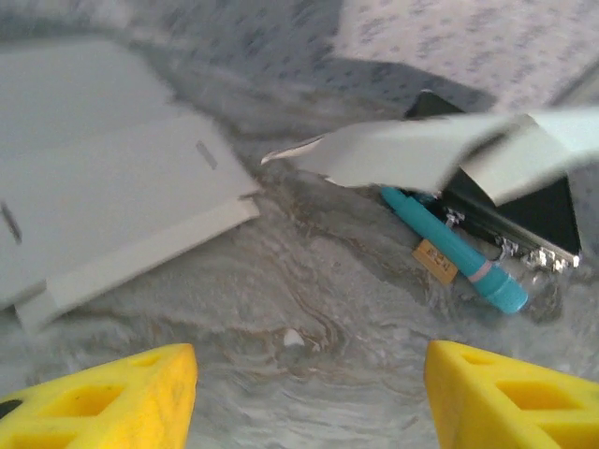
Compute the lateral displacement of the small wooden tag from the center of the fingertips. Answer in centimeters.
right 16 cm
